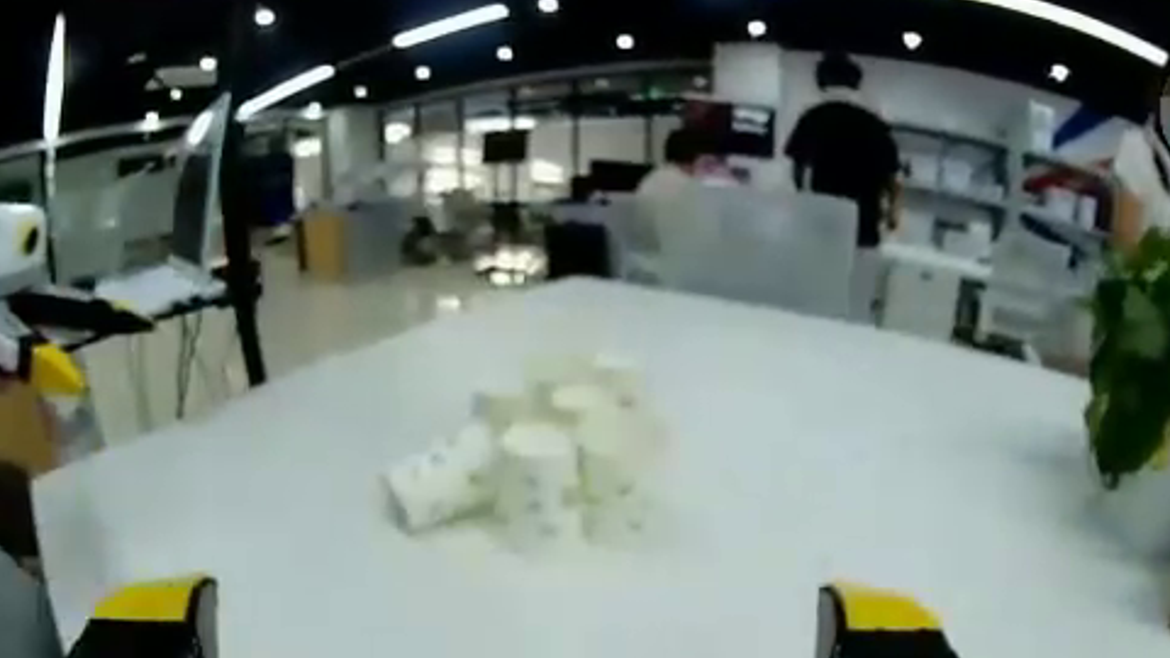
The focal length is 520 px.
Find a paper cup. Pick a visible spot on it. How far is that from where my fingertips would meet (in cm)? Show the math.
Where the fingertips would meet: at (552, 571), depth ≈ 12.8 cm
Paper cup: at (439, 486), depth ≈ 37.0 cm
Ahead = object depth − fingertip depth = 37.0 − 12.8 = 24.2 cm
Right of the fingertips ≈ -6.2 cm
Down from the fingertips ≈ 3.7 cm
Total distance = √(ahead² + right² + down²) = √(24.2² + (-6.2)² + 3.7²) = 25.3 cm
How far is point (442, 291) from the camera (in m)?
4.72
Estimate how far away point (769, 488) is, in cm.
41.0
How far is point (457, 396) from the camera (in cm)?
61.9
